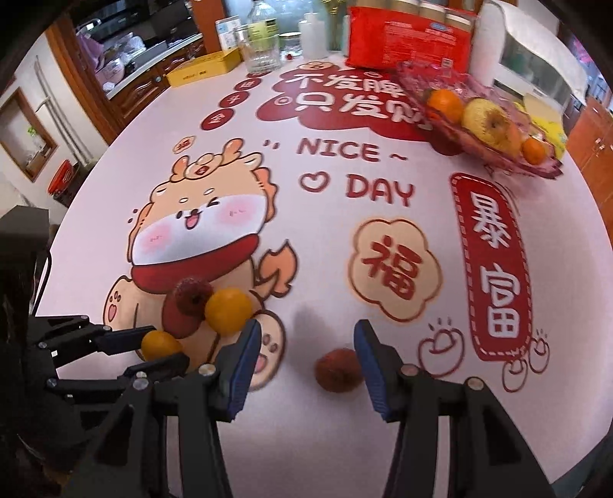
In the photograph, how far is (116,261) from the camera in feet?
0.66

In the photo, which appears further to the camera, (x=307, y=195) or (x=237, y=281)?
(x=307, y=195)

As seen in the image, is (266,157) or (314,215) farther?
(266,157)

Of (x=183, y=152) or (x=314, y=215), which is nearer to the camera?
(x=314, y=215)

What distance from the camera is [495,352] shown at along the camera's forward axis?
140 mm

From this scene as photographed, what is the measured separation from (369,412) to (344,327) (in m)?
0.07

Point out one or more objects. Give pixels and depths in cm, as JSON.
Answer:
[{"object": "reddish-brown fruit", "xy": [337, 369], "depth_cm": 12.7}]

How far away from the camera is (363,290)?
0.564 ft

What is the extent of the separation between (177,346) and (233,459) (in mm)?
98

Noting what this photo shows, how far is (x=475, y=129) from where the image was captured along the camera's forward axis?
164 mm

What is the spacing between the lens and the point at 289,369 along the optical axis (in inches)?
6.02

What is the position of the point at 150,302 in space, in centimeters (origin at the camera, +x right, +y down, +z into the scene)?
(-14.4, 3.6, 17.9)

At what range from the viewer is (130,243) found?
0.684 feet

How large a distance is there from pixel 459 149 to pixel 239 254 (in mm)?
297

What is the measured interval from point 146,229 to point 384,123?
31.6 cm

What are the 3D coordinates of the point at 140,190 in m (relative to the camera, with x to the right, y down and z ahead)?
(-0.220, -0.097, 0.242)

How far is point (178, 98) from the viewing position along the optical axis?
36.0cm

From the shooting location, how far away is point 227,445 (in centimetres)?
13.0
